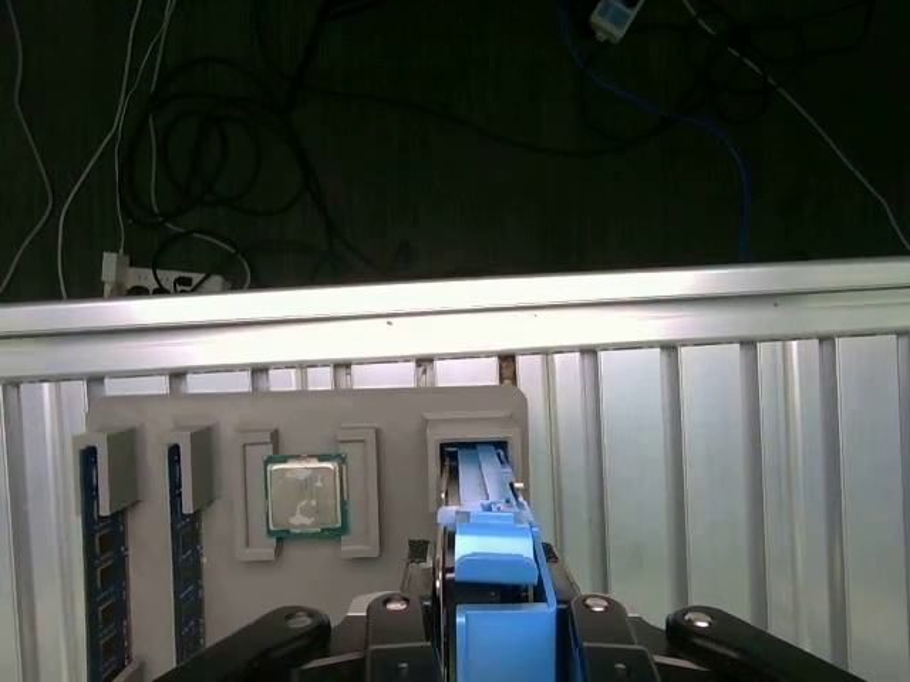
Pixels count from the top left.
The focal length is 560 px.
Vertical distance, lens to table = 27.4 centimetres
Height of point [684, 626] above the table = 17.5 centimetres
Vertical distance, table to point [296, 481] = 2.0 centimetres
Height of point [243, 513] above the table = 1.6 centimetres
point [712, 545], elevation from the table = 0.0 centimetres
